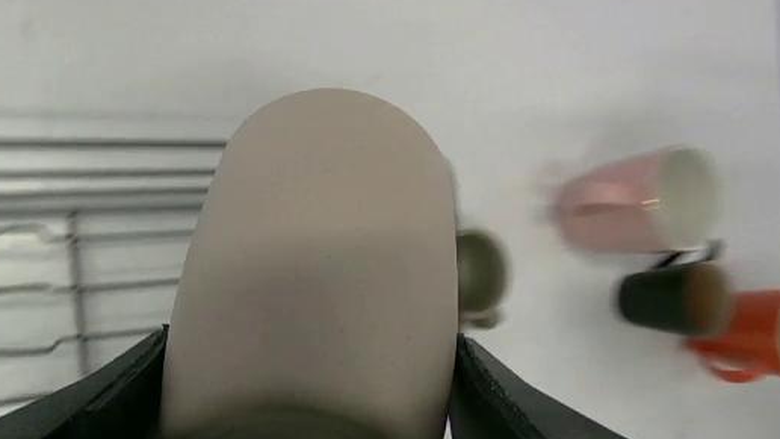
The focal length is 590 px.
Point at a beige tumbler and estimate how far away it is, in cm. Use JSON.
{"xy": [315, 329], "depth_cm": 10.6}
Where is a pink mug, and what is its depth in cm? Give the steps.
Location: (647, 203)
Edge pixels: (633, 157), (641, 252)
Apparent size = sqrt((641 - 633)**2 + (252 - 157)**2) = 95 px
Physical size ~ 7.5 cm
Depth = focal length * physical size / apparent size = 590 * 7.5 / 95 = 46.6 cm
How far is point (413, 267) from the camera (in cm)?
12.2
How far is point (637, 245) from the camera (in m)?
0.471
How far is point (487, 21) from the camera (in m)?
0.509
